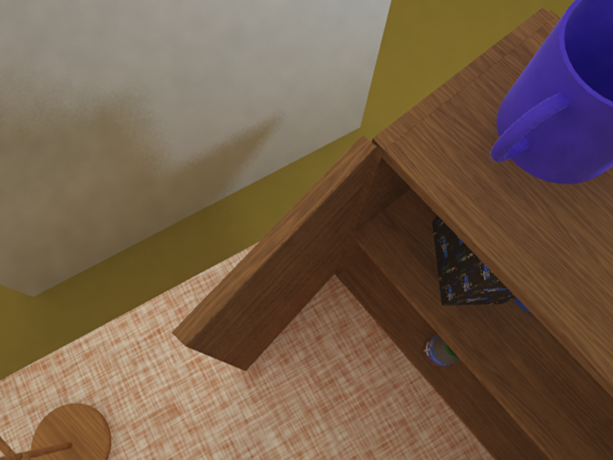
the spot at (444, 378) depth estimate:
78 centimeters
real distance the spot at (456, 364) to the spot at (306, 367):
22 centimeters
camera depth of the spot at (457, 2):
179 centimeters
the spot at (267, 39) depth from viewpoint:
100 centimeters
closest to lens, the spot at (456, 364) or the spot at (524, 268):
The spot at (524, 268)
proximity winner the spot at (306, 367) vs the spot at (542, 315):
The spot at (542, 315)
